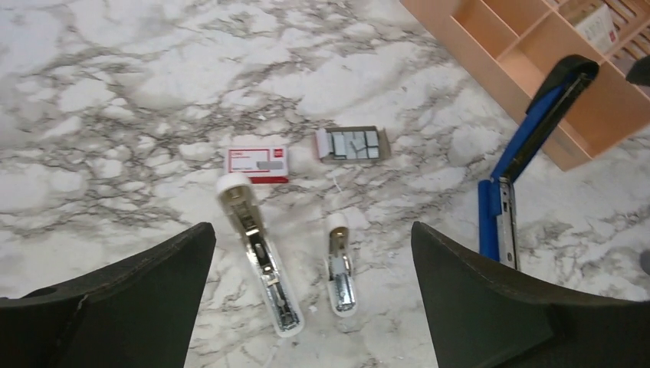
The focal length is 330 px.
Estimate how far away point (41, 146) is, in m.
0.353
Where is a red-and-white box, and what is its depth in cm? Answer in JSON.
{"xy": [260, 162], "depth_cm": 36.0}
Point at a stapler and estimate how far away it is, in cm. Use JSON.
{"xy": [572, 76], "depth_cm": 28.5}
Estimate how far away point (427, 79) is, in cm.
43.6
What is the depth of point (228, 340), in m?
0.321
